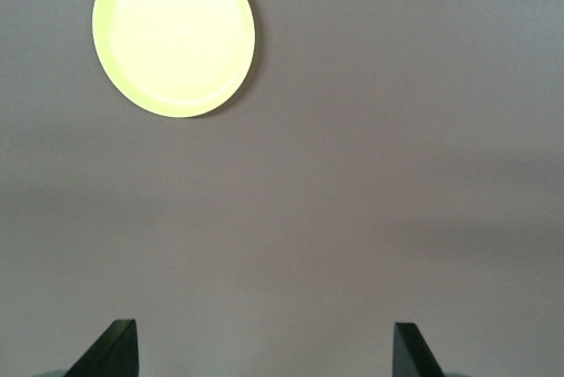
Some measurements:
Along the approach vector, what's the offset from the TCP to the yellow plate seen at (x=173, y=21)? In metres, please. 0.353 metres
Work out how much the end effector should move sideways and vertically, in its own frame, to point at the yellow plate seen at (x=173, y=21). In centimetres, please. left 12.8 centimetres and up 19.4 centimetres
